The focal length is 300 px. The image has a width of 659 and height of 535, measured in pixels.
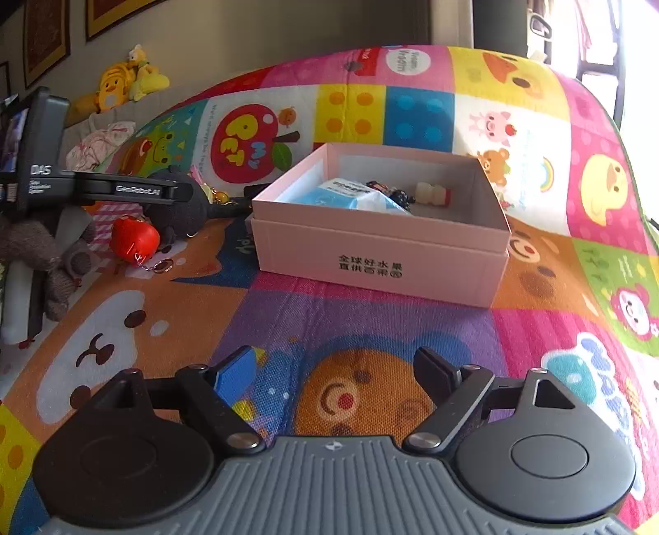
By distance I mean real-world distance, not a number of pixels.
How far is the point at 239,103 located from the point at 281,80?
0.076 metres

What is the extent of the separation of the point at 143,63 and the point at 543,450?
1.734 m

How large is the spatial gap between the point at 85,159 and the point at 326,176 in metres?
1.079

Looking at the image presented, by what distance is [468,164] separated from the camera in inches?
12.96

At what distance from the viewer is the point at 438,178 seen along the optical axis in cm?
35.0

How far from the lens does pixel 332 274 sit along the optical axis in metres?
0.244

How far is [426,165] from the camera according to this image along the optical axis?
0.347 metres

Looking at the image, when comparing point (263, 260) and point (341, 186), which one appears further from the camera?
point (341, 186)

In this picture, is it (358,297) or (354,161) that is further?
(354,161)

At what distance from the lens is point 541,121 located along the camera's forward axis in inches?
13.24

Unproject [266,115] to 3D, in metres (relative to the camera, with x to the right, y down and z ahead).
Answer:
(-0.101, -0.243, 0.409)

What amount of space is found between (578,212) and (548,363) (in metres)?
0.338

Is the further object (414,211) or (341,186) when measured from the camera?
(414,211)

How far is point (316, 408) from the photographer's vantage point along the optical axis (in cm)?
16.4

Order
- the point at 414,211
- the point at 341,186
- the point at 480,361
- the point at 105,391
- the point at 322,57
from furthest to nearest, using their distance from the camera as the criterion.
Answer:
the point at 322,57 > the point at 414,211 > the point at 341,186 > the point at 480,361 > the point at 105,391

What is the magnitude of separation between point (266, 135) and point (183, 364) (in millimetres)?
352

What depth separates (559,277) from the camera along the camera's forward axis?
25.1 centimetres

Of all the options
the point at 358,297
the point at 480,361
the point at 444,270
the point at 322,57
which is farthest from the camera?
the point at 322,57

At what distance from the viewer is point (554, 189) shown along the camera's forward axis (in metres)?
0.360

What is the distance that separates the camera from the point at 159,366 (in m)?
0.184

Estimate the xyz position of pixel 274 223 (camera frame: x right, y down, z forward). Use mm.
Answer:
(-46, -41, 230)

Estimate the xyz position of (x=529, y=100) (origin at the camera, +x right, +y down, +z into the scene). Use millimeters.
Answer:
(294, -266, 335)

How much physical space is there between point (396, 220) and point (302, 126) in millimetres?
284
